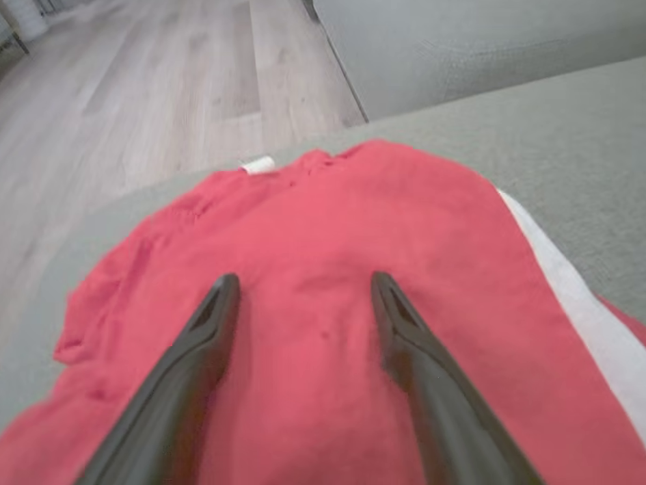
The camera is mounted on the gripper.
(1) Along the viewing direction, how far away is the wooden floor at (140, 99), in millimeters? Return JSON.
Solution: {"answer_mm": 1254}
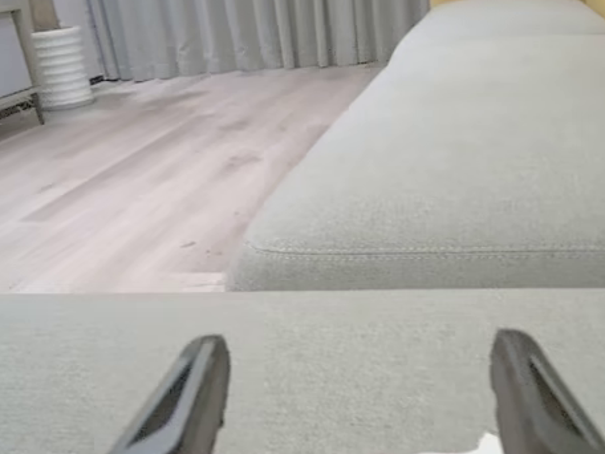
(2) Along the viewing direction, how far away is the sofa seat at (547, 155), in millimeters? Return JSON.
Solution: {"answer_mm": 618}
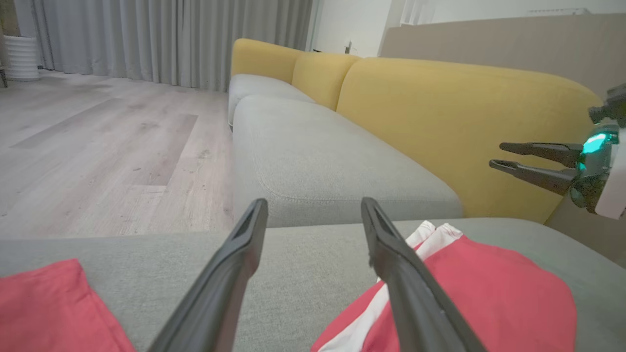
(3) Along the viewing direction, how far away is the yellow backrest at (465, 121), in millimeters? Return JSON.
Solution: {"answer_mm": 682}
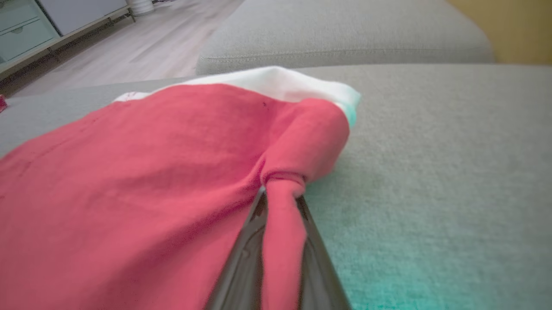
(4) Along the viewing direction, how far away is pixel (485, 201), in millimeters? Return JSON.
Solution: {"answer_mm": 96}
